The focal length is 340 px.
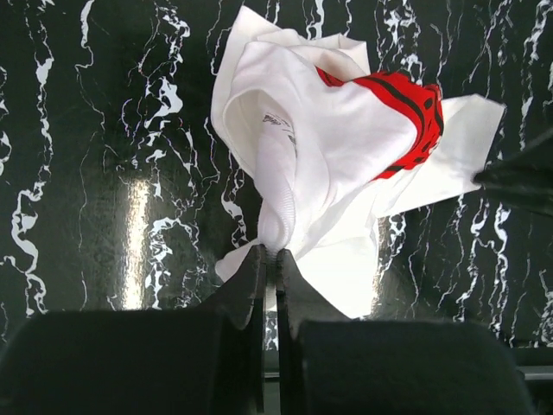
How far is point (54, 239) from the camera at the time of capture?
0.359 meters

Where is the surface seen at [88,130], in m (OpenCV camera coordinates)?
(-0.201, -0.085, 0.355)

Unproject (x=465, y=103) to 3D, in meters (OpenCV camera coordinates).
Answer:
(0.250, -0.143, 0.445)

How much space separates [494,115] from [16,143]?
1.907ft

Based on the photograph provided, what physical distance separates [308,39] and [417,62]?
0.148 metres

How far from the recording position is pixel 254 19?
36.9 centimetres

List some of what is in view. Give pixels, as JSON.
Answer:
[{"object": "white t-shirt", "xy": [341, 139]}]

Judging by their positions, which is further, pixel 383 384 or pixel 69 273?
pixel 69 273

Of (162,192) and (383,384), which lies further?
(162,192)

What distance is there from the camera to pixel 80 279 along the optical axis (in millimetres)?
369

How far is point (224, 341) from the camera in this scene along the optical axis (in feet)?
0.136

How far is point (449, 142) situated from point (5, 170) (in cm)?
52.3

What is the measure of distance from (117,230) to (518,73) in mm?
563

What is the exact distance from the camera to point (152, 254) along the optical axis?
383 mm

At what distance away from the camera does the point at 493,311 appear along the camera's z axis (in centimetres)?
49.7

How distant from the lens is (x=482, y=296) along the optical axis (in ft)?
1.607

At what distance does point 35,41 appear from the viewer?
1.103ft

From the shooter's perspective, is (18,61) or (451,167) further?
(451,167)
